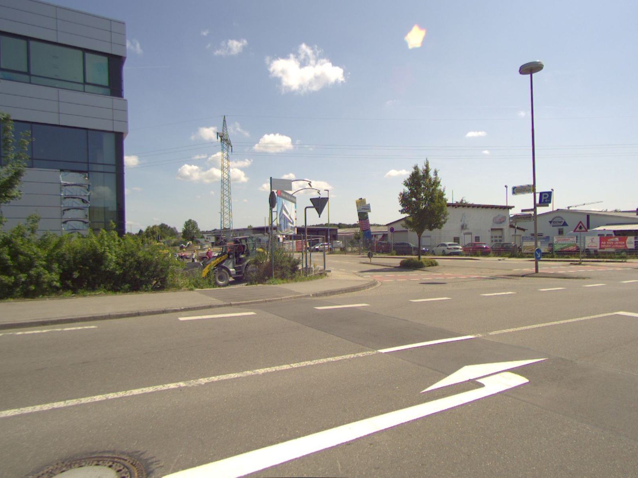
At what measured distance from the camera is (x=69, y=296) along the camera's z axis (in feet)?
28.3

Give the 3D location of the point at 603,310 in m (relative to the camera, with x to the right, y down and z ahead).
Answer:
(6.22, 1.50, 8.79)

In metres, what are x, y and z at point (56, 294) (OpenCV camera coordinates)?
(-6.01, 1.23, 8.79)

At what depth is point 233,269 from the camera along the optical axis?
2151 cm

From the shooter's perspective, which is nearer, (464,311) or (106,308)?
(106,308)

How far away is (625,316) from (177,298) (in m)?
9.31

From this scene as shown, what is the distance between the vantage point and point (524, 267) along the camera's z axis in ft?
74.2

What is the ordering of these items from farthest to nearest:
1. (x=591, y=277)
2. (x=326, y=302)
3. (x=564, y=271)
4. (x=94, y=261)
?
1. (x=564, y=271)
2. (x=591, y=277)
3. (x=94, y=261)
4. (x=326, y=302)

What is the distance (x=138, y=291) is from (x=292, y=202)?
12.0 m

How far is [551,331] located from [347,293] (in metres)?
5.34

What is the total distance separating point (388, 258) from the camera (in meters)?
34.4

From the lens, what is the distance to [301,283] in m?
12.9

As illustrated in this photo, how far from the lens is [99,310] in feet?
22.9

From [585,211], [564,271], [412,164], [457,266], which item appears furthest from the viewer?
[585,211]

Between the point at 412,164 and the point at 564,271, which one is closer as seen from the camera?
the point at 564,271

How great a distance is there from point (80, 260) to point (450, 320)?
8.67m

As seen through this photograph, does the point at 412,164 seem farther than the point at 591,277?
Yes

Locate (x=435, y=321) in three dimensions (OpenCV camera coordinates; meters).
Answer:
(2.14, 1.46, 7.30)

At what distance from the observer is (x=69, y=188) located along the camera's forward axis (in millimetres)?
21310

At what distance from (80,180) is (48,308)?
17202mm

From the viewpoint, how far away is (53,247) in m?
9.26

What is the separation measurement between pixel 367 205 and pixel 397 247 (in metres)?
15.9

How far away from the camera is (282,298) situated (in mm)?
9610
